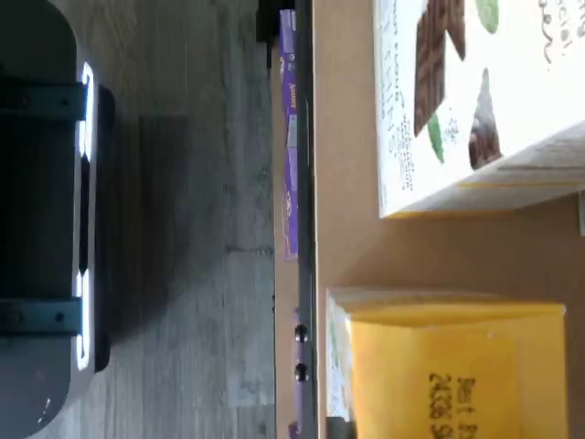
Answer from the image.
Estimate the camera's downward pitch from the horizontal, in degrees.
83°
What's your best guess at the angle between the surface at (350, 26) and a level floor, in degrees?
0°
